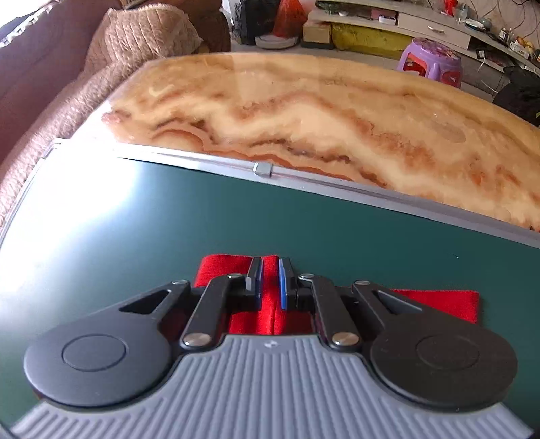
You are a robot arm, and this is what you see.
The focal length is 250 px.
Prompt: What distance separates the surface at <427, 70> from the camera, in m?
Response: About 0.860 metres from the camera.

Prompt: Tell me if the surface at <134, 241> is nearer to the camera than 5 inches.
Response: No.

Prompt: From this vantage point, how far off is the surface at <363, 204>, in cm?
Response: 20.4 centimetres or so.

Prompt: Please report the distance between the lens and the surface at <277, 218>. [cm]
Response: Depth: 20.7 centimetres.

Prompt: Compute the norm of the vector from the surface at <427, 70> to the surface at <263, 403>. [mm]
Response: Roughly 1271 millimetres.

